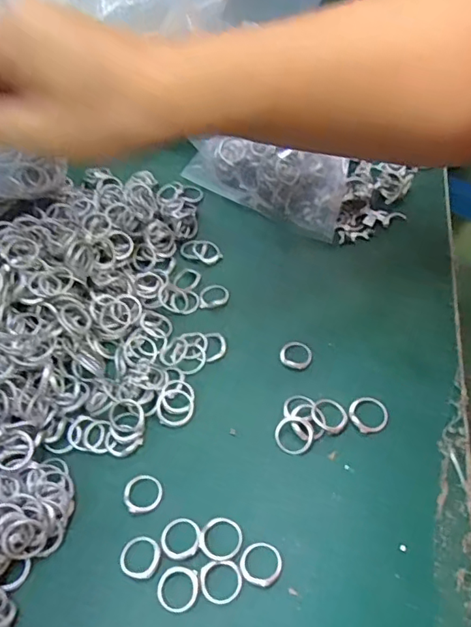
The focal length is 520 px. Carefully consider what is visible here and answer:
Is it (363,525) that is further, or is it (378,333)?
(378,333)

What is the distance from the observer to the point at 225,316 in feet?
1.183

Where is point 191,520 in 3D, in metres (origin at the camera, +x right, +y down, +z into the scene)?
(-0.024, 0.113, 0.276)

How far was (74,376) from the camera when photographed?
33.6 cm

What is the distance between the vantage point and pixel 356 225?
0.400m

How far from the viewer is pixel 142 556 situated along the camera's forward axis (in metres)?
0.267

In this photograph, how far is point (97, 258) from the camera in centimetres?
37.9

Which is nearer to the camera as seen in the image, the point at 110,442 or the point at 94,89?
the point at 94,89

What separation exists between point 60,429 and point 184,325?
104mm

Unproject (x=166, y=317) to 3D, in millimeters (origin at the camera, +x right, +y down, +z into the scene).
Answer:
(-48, 3, 362)

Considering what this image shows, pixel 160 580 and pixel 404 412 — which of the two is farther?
pixel 404 412

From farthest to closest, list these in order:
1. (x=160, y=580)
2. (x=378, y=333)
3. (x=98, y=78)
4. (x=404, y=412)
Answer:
(x=378, y=333) > (x=404, y=412) > (x=160, y=580) > (x=98, y=78)

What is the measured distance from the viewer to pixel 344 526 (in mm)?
269

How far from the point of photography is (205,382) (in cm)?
32.9

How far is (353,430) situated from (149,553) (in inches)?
5.21

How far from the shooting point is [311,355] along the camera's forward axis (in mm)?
335

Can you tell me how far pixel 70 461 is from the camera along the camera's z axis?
0.996 ft

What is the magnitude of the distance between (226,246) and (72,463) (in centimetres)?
19.1

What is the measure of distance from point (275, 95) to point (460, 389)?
0.659 ft

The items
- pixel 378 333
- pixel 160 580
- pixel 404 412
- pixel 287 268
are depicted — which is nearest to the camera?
pixel 160 580

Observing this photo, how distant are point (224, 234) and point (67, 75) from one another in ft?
0.655

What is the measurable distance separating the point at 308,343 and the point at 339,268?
0.242ft

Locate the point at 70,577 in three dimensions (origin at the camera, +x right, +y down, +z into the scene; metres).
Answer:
(-0.086, 0.138, 0.266)
